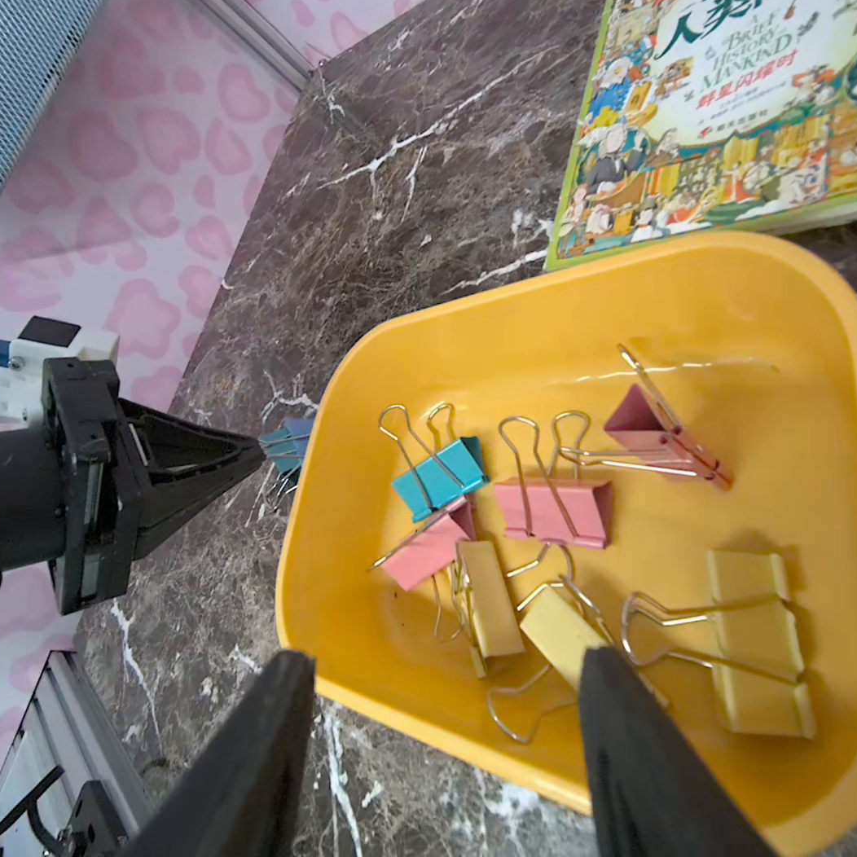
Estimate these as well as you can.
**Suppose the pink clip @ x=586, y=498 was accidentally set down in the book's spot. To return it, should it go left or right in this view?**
Left.

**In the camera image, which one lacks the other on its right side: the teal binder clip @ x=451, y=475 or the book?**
The book.

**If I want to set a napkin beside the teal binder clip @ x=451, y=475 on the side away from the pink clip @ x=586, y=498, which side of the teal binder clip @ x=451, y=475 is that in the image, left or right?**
Left.

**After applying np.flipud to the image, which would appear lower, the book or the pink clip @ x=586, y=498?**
The book.

